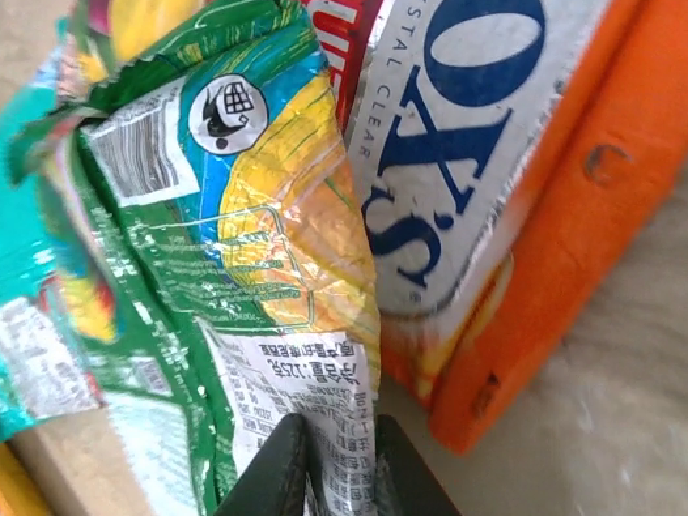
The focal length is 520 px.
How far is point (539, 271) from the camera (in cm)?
9.6
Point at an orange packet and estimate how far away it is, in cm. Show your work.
Location: (650, 110)
Endpoints: (552, 176), (642, 224)
Size in pixels = √((642 − 552)² + (224 − 176)²) = 102 px
Actual size ≈ 1.7 cm
Depth = focal length × actual size / size in pixels = 520 × 1.7 / 102 = 8.7 cm
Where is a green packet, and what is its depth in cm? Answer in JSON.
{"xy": [198, 184], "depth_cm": 9.0}
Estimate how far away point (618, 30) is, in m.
0.08
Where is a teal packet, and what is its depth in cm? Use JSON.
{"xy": [17, 374], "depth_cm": 21.5}
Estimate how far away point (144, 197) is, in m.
0.10
